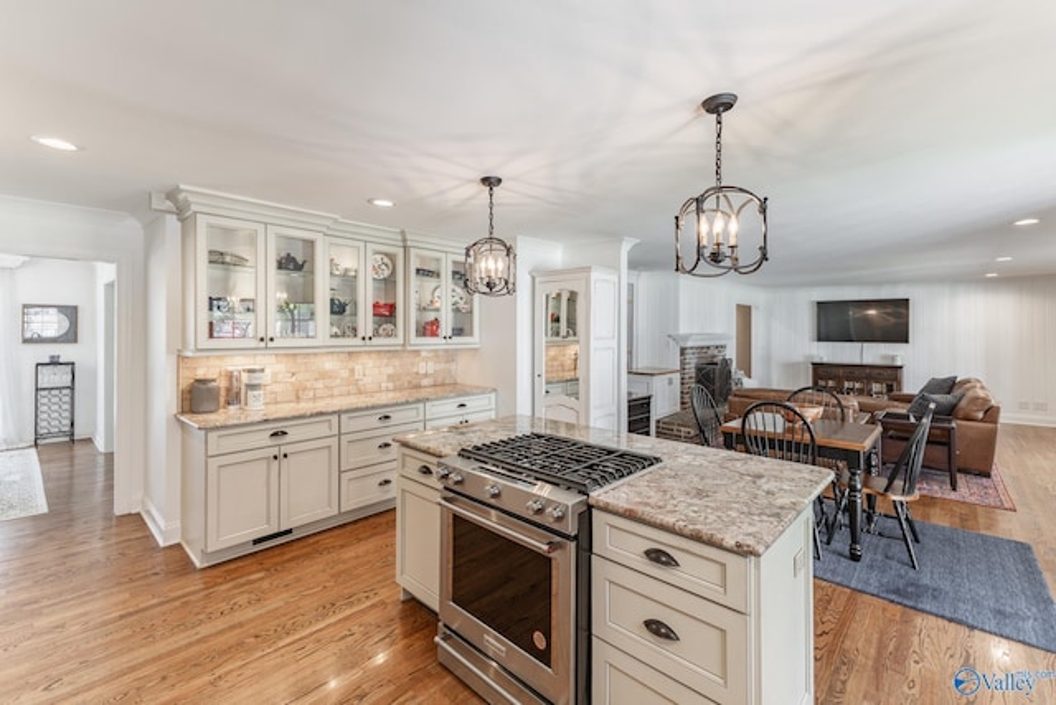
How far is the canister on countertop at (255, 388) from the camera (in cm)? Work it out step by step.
Opposite edges: (253, 367), (253, 410)
Physical size ≈ 31.2 cm
Apparent size = 410 - 367 = 43 px
Focal length ≈ 470 px
Distance from the camera = focal length · physical size / apparent size = 470 · 31.2 / 43 = 341.0 cm
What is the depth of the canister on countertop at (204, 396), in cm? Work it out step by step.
Opposite edges: (204, 378), (204, 413)
Physical size ≈ 25.1 cm
Apparent size = 413 - 378 = 35 px
Distance from the camera = focal length · physical size / apparent size = 470 · 25.1 / 35 = 337.1 cm
